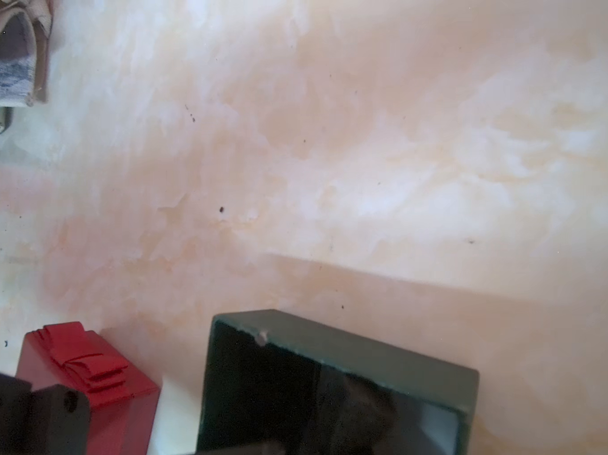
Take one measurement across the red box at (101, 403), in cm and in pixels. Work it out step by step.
True span ≈ 8.6 cm
Edges: (24, 337), (148, 444)
Apparent span = √((148 - 24)² + (444 - 337)²) = 164 px
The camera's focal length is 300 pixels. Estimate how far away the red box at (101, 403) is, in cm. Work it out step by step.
Depth = focal length × true span / apparent span = 300 × 8.6 / 164 = 15.7 cm
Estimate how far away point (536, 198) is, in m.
0.086
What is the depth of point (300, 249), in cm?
12.4
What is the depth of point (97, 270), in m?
0.203
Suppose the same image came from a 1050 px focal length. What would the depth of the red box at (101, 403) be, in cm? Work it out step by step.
Depth = focal length × true span / apparent span = 1050 × 8.6 / 164 = 55.1 cm
